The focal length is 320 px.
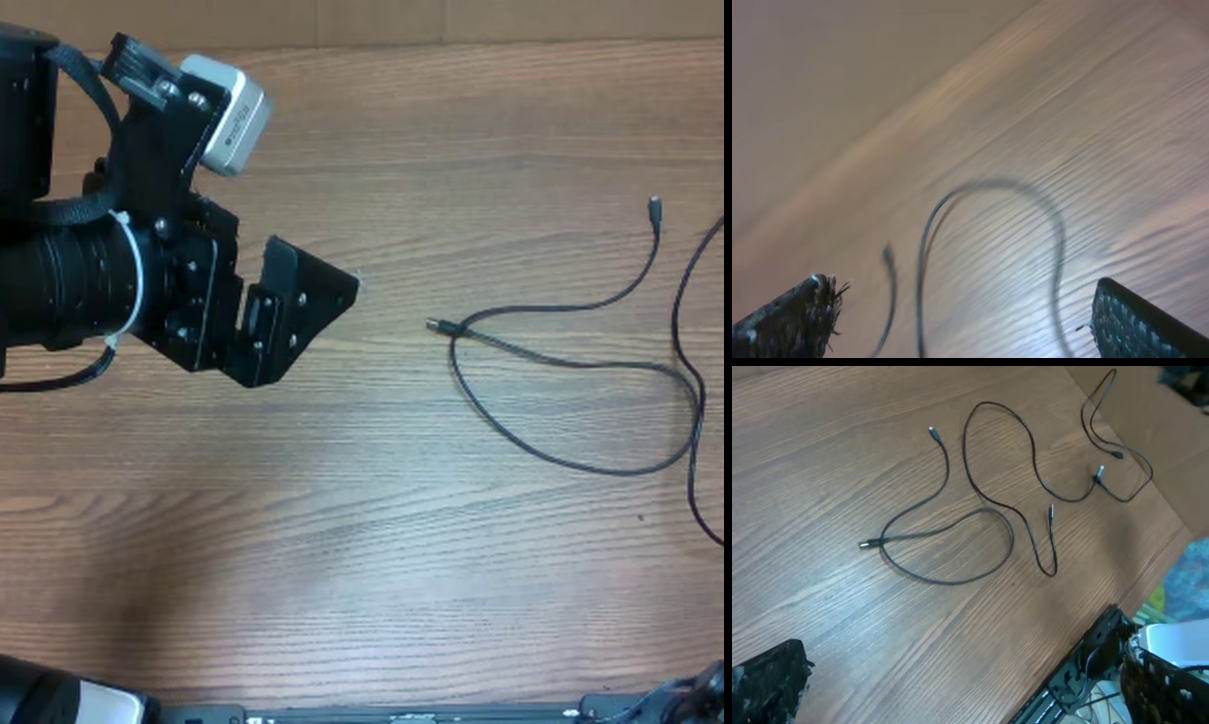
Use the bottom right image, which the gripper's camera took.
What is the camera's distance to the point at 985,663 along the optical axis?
556 millimetres

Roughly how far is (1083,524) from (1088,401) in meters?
0.405

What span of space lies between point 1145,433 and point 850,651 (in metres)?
0.883

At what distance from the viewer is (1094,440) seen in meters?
0.868

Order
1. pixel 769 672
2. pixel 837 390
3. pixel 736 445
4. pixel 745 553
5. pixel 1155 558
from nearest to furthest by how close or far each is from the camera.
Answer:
pixel 769 672, pixel 745 553, pixel 736 445, pixel 837 390, pixel 1155 558

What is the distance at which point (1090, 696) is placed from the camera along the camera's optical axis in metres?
0.600

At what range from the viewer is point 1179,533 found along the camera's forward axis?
88.3 cm

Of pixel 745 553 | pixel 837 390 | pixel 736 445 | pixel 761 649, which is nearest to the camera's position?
pixel 761 649

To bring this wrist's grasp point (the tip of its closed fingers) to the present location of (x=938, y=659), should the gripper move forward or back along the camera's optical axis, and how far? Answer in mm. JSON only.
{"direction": "forward", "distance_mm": 432}

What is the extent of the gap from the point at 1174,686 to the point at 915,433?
0.655 metres

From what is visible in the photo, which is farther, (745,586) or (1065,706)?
(1065,706)

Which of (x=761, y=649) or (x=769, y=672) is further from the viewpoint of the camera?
(x=761, y=649)

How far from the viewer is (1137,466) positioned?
2.973 ft

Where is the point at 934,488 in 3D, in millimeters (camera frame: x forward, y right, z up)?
(630, -71, 109)

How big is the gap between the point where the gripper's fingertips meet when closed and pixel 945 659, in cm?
46.5

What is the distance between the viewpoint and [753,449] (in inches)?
20.54

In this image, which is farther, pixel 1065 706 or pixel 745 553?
pixel 1065 706

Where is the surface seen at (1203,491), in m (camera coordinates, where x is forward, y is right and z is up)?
(0.835, 0.606, 0.138)

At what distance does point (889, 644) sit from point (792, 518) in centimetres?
25.2

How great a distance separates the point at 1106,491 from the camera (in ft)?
2.694

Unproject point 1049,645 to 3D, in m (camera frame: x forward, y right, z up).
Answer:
(0.615, 0.150, -0.192)

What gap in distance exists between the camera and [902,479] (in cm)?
60.8

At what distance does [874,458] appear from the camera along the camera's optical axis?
1.975ft

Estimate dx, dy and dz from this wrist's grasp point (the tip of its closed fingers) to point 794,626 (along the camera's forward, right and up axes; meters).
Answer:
(0.368, -0.254, -0.084)

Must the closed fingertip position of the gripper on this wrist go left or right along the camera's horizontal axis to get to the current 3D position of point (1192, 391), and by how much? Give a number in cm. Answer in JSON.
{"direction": "right", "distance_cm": 32.8}

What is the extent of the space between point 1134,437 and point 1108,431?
70 millimetres

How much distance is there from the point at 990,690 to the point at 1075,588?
0.279 metres
